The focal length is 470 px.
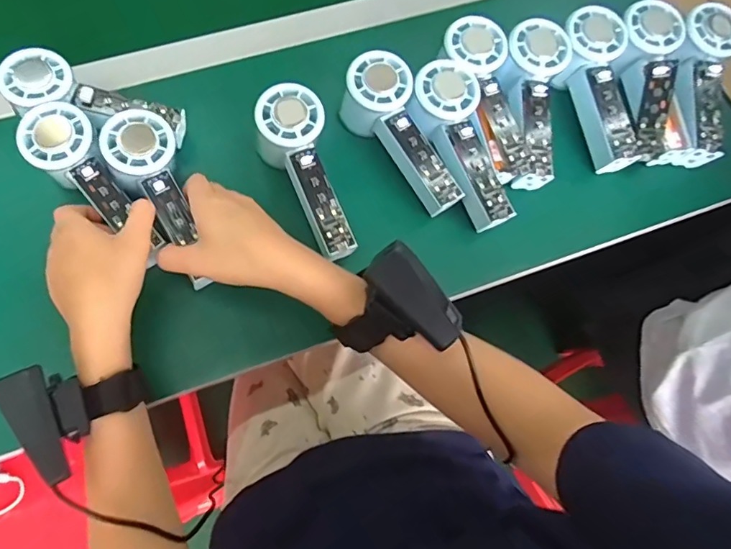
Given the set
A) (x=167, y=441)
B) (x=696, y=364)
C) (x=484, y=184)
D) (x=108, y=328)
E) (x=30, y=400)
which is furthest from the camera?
(x=167, y=441)

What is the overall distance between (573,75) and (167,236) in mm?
417

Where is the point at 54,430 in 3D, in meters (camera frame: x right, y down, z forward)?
(-0.184, 0.093, 0.260)

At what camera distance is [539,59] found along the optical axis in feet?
1.475

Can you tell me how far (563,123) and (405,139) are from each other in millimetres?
188

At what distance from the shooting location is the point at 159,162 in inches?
14.09

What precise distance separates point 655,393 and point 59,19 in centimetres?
127.6

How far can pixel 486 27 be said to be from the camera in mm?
445

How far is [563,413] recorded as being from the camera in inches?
13.91

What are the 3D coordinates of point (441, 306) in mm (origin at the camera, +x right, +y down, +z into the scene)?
(45, 20, 312)

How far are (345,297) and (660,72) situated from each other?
0.374 m

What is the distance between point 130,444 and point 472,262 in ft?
1.412

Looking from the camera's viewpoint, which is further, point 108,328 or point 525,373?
point 525,373

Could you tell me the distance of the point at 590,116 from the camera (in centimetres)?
48.3

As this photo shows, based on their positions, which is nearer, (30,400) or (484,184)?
(30,400)

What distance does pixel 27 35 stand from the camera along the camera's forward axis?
3.073ft

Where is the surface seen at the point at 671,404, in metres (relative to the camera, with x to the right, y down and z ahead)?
(0.342, 0.146, 0.616)

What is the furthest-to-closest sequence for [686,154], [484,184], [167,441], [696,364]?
[167,441] → [696,364] → [686,154] → [484,184]

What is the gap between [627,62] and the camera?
19.10 inches

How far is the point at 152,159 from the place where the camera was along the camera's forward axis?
0.355m

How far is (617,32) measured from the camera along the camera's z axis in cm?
47.0

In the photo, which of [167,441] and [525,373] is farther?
[167,441]

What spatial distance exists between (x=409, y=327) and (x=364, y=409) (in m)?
0.242
